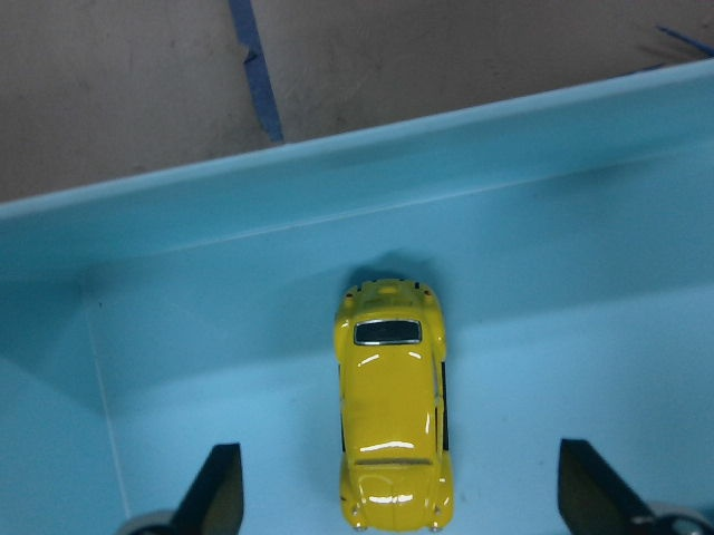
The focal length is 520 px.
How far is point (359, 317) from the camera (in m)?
0.202
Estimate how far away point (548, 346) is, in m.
0.224
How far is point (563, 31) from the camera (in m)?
0.224
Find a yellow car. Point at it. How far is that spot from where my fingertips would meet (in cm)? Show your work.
Where the fingertips would meet: pixel (398, 457), depth: about 16.0 cm
Yellow car: pixel (391, 340), depth: about 19.7 cm
Ahead = object depth - fingertip depth = 19.7 - 16.0 = 3.7 cm
Right of the fingertips: about 0.0 cm
Down from the fingertips: about -3.1 cm
Straight-line distance = sqrt(ahead^2 + right^2 + down^2) = sqrt(3.7^2 + 0.0^2 + (-3.1)^2) = 4.8 cm
